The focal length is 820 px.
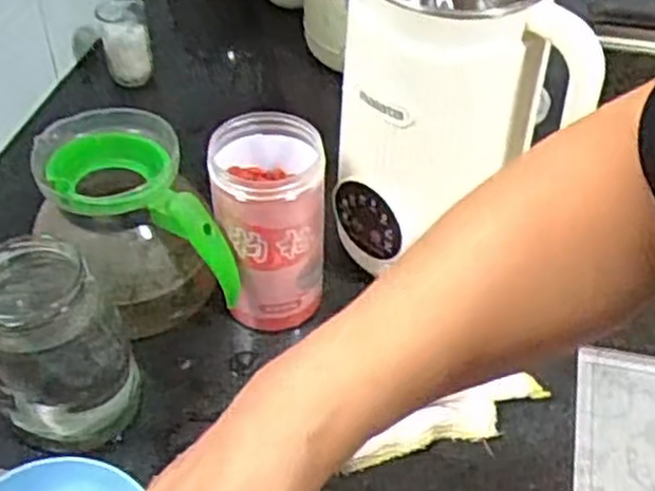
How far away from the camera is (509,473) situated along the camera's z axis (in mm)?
570

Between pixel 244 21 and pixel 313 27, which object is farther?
pixel 244 21

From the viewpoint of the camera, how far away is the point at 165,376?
624 millimetres

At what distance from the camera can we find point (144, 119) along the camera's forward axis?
0.61m

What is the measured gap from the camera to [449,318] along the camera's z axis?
12.28 inches

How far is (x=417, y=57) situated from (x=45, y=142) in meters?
0.28

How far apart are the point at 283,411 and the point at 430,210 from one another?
1.011ft

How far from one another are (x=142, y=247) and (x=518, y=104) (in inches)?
11.11

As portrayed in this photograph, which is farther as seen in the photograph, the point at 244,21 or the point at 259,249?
the point at 244,21

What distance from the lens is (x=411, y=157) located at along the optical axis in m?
0.57

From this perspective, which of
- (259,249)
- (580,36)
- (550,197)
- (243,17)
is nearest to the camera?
(550,197)

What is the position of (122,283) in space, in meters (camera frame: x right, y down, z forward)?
(-0.149, 0.028, 0.588)

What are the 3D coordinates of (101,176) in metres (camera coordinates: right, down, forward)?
(-0.174, -0.053, 0.627)

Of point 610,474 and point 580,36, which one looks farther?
point 610,474

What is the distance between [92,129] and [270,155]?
0.446 ft

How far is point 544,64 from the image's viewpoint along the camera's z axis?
53.4 centimetres

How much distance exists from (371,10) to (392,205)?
14.5 centimetres

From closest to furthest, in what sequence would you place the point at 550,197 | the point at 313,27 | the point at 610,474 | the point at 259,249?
1. the point at 550,197
2. the point at 259,249
3. the point at 313,27
4. the point at 610,474

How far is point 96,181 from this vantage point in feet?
2.06

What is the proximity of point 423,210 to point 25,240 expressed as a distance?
0.28 m

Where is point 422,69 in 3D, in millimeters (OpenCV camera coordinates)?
(60, -113, 524)

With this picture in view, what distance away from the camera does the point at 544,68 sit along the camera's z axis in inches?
21.11

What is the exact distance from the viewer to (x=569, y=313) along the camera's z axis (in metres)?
0.33
